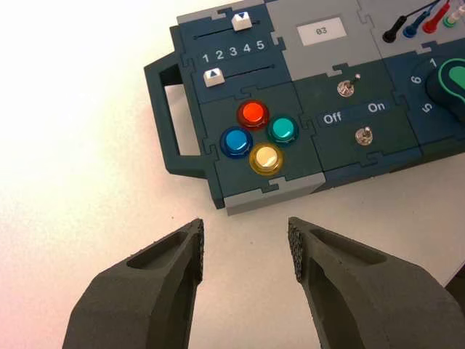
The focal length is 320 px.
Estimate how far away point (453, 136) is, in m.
0.310
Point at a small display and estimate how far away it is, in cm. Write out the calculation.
Pixel: (322, 30)
Opposite edges: (300, 36), (343, 26)
Apparent size = √((343 - 300)² + (36 - 26)²) = 44 px
Actual size ≈ 4.9 cm
Depth = focal length × actual size / apparent size = 320 × 4.9 / 44 = 35.6 cm
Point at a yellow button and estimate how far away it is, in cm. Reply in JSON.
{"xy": [266, 158], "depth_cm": 30.3}
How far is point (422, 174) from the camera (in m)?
0.391
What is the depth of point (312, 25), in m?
0.343
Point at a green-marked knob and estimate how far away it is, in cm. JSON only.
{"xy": [459, 87], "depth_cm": 29.8}
